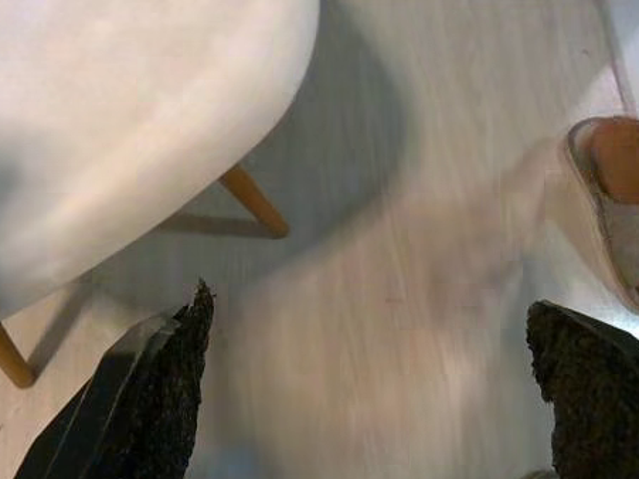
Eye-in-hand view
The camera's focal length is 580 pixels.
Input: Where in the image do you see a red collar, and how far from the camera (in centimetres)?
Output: I can't answer that: there isn't a red collar in the photo.
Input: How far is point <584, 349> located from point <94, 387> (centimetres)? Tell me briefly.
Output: Straight-line distance, point <584, 349> to point <94, 387>: 7.6 centimetres.
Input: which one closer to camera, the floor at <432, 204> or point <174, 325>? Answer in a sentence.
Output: Depth-wise, of the floor at <432, 204> and point <174, 325>, the nearer is point <174, 325>.
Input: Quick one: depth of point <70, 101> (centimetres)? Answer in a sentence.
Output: Along the camera's viewing axis, point <70, 101> is 31.3 centimetres out.
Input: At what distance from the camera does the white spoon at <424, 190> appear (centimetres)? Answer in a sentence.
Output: I don't see any white spoon in this image.
